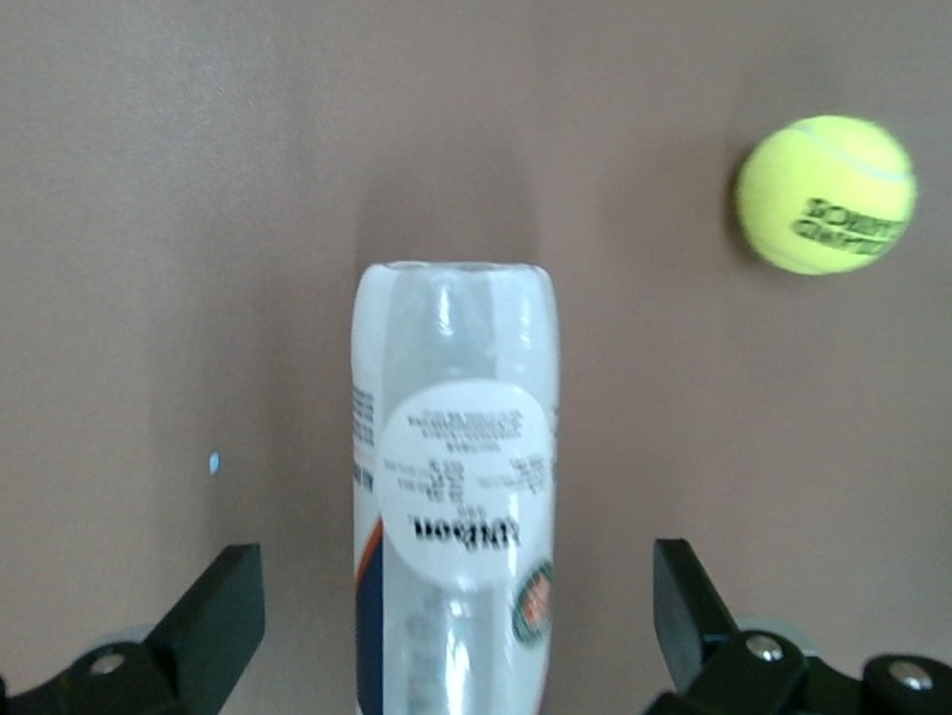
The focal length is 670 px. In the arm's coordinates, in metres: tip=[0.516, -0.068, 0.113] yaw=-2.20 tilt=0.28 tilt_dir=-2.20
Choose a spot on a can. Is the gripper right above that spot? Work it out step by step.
Can: pixel (451, 497)
Spot straight below the gripper: (422, 478)
Error right in the picture ≈ 0.008 m
Error up in the picture ≈ -0.006 m
Picture right, in the arm's axes = (cos(yaw), sin(yaw)) = (cos(-2.20), sin(-2.20)) = (-0.589, -0.808)
Picture up, in the arm's axes = (-sin(yaw), cos(yaw)) = (0.808, -0.589)
Move = error right × picture right + error up × picture up = 0.008 × (-0.589, -0.808) + (-0.006) × (0.808, -0.589) = (-0.010, -0.003) m
New position = tip + move = (0.516, -0.068) + (-0.010, -0.003) = (0.506, -0.071) m
Distance to move = √((-0.010)² + (-0.003)²) = 0.010 m
Lined up (within 0.02 m)? 0.010 < 0.02, so yes
